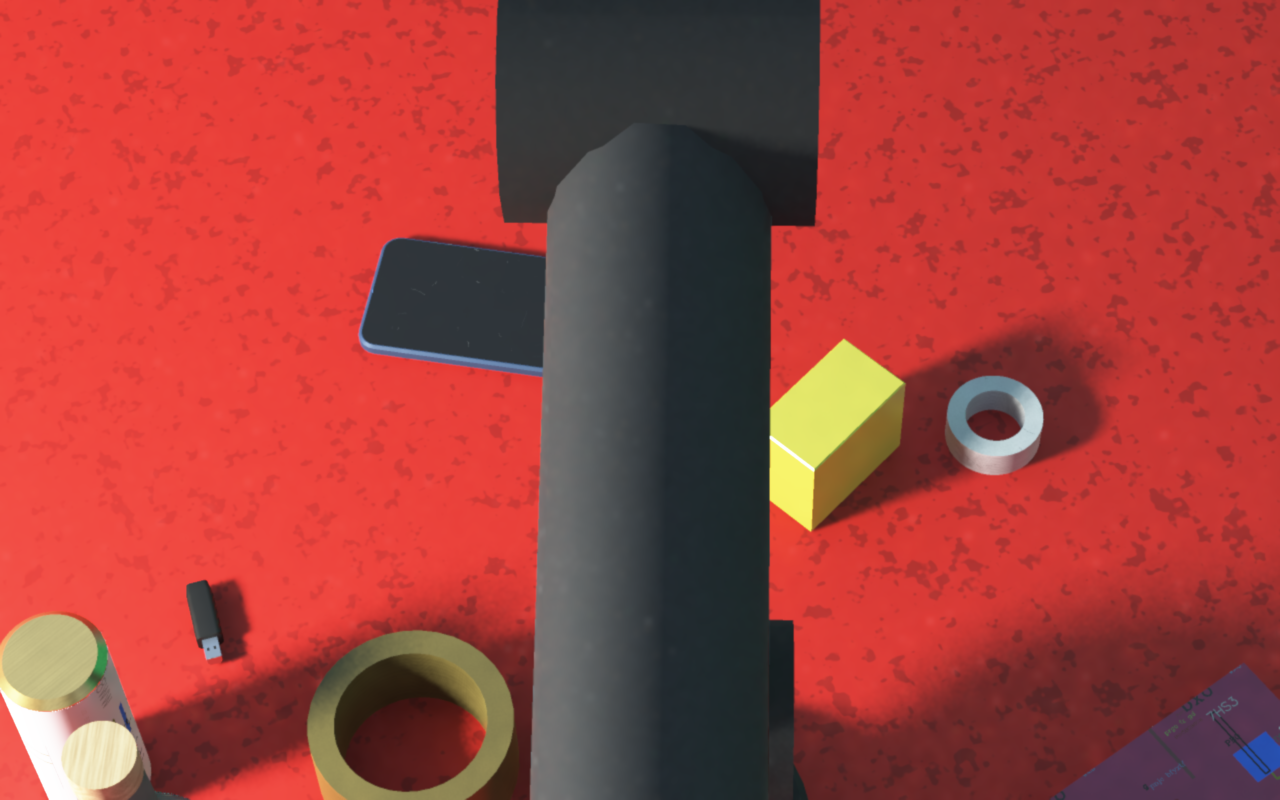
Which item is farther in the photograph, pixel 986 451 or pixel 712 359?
pixel 986 451

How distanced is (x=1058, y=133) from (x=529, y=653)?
449 mm

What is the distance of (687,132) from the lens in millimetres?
979

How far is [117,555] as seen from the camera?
1.57 meters

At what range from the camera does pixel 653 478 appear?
0.94m

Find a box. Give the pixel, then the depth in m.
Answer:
(832,432), 1.525 m

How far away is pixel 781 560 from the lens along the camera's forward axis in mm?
1556

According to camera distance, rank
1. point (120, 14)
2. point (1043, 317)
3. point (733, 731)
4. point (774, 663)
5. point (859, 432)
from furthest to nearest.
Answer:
point (120, 14) > point (1043, 317) > point (859, 432) > point (774, 663) > point (733, 731)

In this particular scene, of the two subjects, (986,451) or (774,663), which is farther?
(986,451)

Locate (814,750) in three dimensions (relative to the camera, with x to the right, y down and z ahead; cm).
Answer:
(8.8, 17.7, 149.6)

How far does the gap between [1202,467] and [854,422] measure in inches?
7.83

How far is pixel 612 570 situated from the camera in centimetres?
93.5

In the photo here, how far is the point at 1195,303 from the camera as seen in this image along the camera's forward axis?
1.64m

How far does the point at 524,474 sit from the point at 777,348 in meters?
0.16

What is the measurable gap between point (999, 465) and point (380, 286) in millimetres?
358

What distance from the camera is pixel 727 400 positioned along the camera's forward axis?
95.7 cm

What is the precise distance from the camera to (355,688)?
1478 millimetres

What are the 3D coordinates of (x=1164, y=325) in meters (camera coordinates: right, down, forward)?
(0.290, -0.041, 1.631)
